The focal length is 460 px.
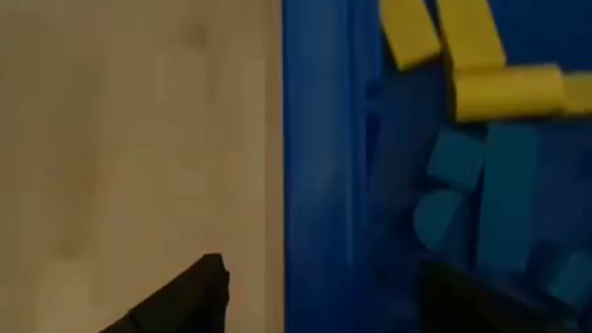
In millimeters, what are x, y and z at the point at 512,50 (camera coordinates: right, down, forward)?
(136, -72, 304)

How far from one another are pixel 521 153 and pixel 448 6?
101 mm

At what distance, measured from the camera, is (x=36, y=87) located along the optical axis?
13.68 inches

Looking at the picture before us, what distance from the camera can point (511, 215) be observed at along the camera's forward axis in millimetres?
279

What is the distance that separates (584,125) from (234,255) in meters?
0.233

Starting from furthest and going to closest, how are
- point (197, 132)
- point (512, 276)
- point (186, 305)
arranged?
point (197, 132)
point (512, 276)
point (186, 305)

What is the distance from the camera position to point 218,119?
1.075 ft

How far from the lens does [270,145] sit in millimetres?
321

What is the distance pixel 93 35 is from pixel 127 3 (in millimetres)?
35

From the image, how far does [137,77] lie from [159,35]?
0.115 feet

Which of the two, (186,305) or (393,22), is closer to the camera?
(186,305)

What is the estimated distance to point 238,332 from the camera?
0.992 ft

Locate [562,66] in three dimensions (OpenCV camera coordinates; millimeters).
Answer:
(164, -61, 299)

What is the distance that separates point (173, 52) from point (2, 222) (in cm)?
18.0

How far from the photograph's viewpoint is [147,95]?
13.24 inches

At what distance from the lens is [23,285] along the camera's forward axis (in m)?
0.324

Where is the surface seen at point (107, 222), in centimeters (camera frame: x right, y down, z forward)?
(-13.5, 4.0, 32.4)

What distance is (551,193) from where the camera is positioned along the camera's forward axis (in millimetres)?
285

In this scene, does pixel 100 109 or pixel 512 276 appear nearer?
pixel 512 276

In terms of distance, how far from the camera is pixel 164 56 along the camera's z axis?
0.340 metres

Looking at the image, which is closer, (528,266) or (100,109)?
(528,266)

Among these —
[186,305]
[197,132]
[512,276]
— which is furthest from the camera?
[197,132]

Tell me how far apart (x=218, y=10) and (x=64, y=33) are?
0.397 ft
